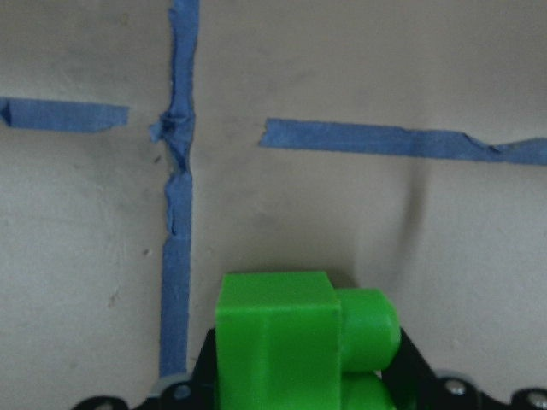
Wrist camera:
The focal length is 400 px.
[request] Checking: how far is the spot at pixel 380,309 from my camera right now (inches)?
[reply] Looks like 5.1 in.
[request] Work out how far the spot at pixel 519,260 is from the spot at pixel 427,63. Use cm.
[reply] Just about 8.4 cm.
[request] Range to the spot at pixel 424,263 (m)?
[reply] It's roughly 0.153 m from the lens.
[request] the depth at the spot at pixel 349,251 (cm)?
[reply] It's about 15.0 cm away.
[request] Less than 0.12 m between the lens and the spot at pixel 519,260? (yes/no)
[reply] No.
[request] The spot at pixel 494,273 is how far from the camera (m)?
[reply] Estimated at 0.155 m.
